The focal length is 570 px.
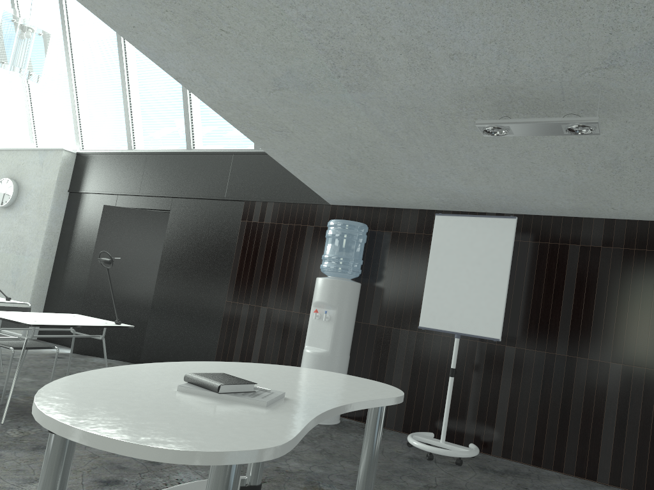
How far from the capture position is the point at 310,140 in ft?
13.8

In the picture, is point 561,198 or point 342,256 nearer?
point 561,198

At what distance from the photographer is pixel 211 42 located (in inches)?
125

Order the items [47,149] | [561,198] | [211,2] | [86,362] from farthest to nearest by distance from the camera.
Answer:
1. [47,149]
2. [86,362]
3. [561,198]
4. [211,2]

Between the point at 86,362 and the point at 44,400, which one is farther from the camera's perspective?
the point at 86,362

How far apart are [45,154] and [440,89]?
634 centimetres

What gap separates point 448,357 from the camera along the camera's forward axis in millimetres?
4856

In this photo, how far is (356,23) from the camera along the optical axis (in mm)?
2734

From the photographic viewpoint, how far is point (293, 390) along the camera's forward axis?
209 centimetres

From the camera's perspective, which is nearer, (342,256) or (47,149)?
(342,256)

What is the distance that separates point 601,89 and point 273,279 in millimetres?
3737

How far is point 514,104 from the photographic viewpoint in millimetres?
3113

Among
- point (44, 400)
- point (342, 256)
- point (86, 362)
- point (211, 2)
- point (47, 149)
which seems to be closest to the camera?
point (44, 400)

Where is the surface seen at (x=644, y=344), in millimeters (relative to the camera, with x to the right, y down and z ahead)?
(2348, 739, 4185)

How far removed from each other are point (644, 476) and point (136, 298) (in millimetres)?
5323

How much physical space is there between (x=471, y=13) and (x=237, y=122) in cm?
210

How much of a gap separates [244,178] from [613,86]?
415cm

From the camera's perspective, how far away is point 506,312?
468 centimetres

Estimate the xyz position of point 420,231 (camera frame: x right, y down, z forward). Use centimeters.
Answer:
(85, -12, 515)

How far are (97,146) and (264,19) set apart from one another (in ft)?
17.8

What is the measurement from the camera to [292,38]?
9.74ft

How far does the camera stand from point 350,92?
3.37 metres

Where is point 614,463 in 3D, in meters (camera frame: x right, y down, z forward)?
(2.12, 1.62, 4.19)
